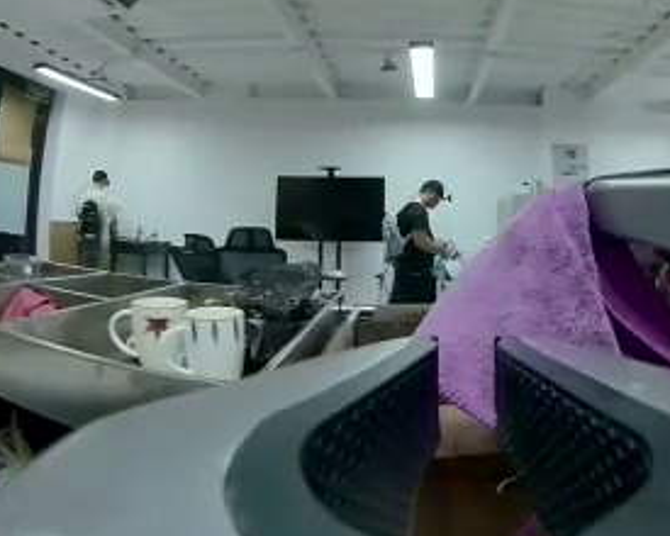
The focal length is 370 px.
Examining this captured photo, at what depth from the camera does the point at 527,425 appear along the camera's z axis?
9.5 cm

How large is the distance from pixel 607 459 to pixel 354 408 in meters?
0.055

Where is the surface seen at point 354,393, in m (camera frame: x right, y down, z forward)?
(0.004, 0.028, 0.086)

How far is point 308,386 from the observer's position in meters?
0.090

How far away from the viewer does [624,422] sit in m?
0.058

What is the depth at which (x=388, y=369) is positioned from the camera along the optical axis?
96 mm

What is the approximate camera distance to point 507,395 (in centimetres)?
10.4

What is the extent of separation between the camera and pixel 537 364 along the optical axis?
0.291 ft

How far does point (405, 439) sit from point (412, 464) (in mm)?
11

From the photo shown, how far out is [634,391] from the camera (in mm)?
64

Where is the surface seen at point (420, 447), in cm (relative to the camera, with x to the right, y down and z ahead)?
(2.2, 5.3, 10.7)

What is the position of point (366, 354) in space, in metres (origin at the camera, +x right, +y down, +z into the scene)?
(0.008, 0.024, 0.104)

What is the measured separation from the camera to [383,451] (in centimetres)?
9.4

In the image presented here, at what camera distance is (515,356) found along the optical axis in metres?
0.096
